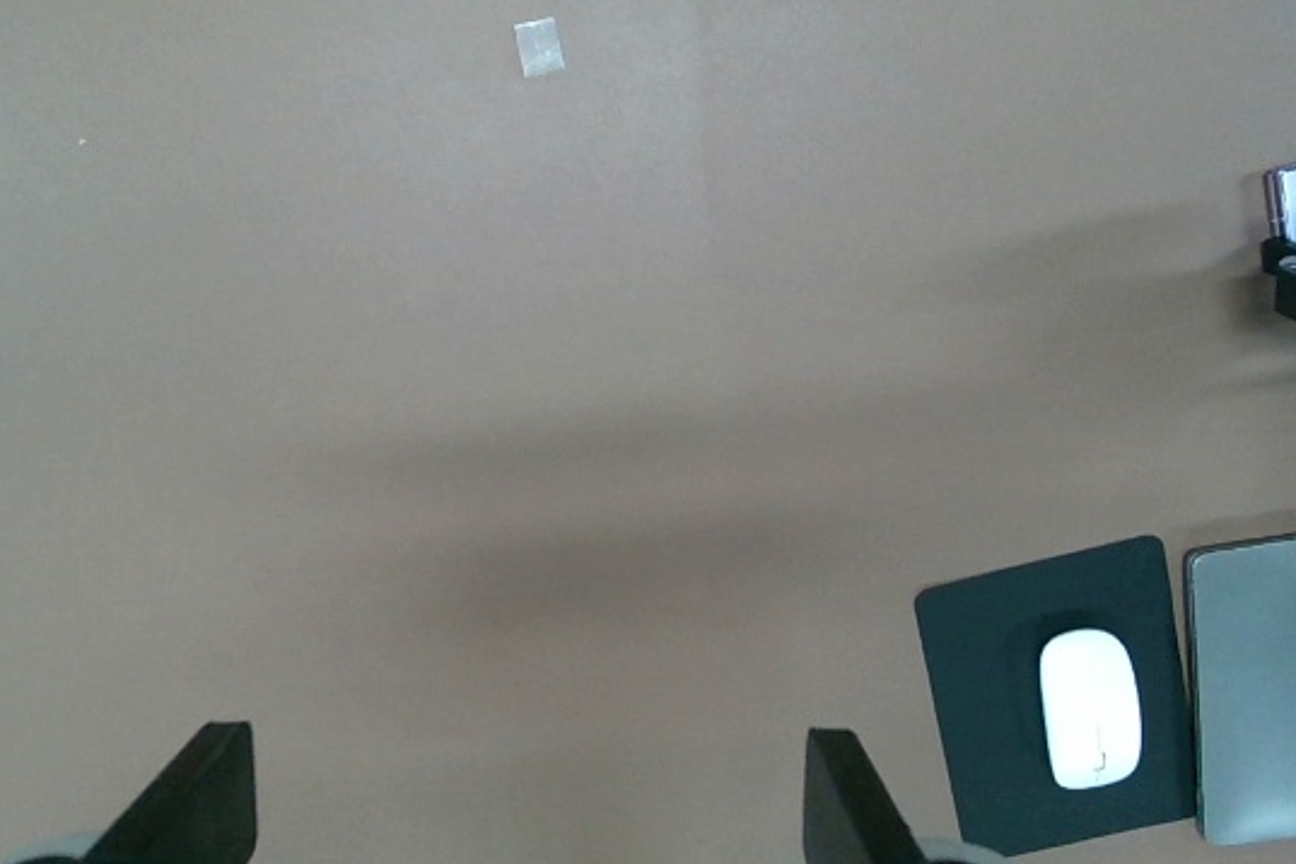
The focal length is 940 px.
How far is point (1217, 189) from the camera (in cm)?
55.0
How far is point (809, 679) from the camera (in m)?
0.613
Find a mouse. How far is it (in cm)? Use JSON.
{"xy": [1092, 703], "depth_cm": 59.9}
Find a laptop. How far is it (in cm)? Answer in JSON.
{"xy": [1273, 602], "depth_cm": 59.0}
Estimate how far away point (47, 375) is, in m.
0.585
